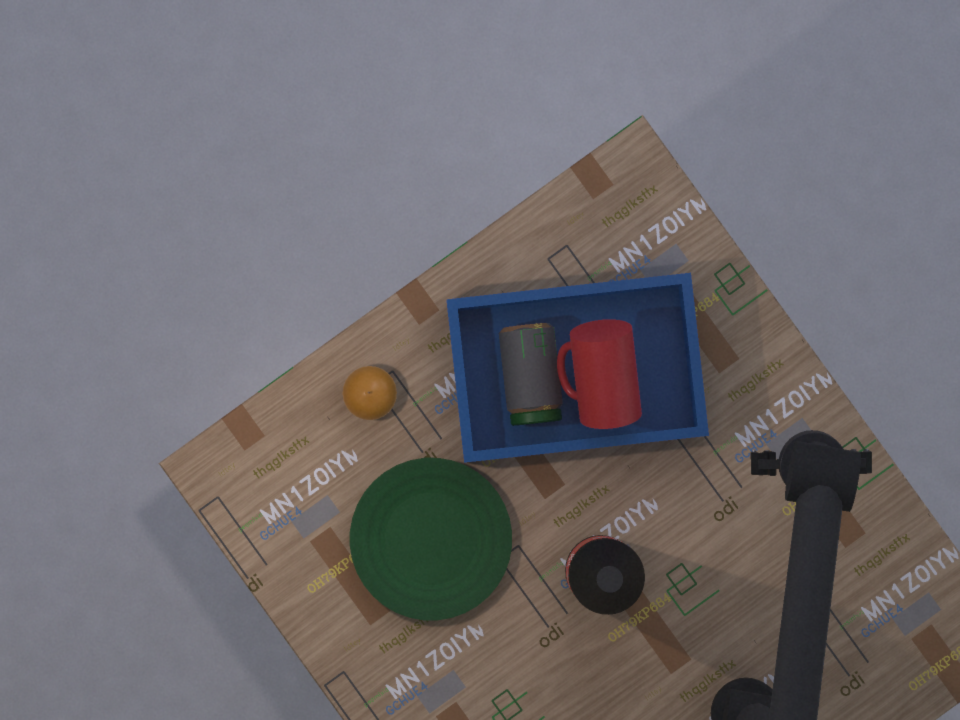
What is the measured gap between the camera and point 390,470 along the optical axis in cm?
435.9

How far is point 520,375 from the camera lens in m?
4.313

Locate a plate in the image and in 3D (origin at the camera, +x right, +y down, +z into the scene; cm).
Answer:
(430,539), at (-6.1, 22.2, 437.3)

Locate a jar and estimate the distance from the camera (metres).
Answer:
[531,373], 4.311 metres

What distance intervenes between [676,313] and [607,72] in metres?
0.875

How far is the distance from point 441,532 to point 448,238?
887 mm

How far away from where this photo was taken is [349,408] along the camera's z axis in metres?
4.338

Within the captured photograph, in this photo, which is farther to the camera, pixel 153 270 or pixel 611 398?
pixel 153 270

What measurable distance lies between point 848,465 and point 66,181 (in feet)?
5.541

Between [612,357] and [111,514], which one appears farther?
[111,514]

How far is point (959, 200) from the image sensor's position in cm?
517.1

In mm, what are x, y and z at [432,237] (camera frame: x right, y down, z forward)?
(-69, -179, 5169)

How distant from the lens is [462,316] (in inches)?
172.49

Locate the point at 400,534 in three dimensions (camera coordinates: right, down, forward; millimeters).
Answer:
(-98, 216, 4373)

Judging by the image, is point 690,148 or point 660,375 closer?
point 660,375

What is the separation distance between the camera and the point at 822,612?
381.1 cm

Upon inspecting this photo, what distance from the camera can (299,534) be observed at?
437.7 centimetres

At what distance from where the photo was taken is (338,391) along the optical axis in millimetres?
4381

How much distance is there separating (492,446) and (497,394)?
0.212 ft
